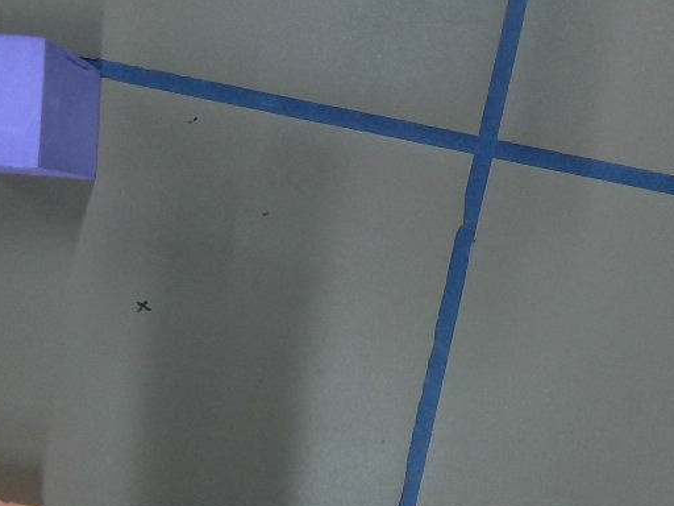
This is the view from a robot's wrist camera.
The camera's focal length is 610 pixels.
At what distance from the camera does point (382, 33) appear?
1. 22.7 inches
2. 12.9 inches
2

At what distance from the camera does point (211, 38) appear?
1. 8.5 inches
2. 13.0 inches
2

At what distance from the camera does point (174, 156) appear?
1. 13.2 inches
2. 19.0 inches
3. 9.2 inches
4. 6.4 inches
1

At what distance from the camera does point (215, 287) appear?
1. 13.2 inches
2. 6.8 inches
1

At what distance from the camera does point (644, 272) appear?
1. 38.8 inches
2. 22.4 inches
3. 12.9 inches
3

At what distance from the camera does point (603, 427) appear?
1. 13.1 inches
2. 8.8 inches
1

